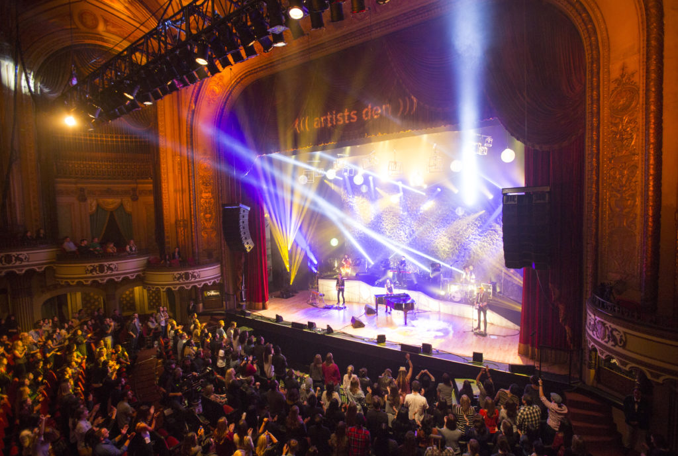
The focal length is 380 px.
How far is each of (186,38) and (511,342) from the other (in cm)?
909

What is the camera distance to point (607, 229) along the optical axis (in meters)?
6.24

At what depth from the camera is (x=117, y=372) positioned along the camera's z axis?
24.7 ft

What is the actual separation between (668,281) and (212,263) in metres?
11.2

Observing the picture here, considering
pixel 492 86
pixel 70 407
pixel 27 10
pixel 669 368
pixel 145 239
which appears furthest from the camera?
pixel 145 239

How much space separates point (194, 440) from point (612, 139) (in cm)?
746

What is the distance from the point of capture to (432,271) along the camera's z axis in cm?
1400

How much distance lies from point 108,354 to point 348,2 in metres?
9.38

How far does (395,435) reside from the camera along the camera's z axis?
17.3 feet

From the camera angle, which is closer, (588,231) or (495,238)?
(588,231)

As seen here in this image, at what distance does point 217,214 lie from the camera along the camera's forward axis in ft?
41.1

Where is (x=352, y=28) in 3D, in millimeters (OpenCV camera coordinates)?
(324, -4760, 8961)

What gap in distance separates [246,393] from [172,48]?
615 centimetres

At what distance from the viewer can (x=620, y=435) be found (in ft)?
19.4

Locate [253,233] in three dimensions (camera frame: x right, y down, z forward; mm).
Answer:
(-2887, 178, 12633)

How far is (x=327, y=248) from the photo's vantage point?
16531mm

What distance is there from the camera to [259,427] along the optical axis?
18.3ft

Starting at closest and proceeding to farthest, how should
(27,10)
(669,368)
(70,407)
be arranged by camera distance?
(669,368)
(70,407)
(27,10)

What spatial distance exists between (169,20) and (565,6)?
6994 mm

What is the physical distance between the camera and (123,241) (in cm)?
1328

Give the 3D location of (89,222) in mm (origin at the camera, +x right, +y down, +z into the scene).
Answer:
(-8540, -181, 12820)

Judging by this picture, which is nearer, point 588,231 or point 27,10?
point 588,231

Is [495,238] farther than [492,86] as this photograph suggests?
Yes
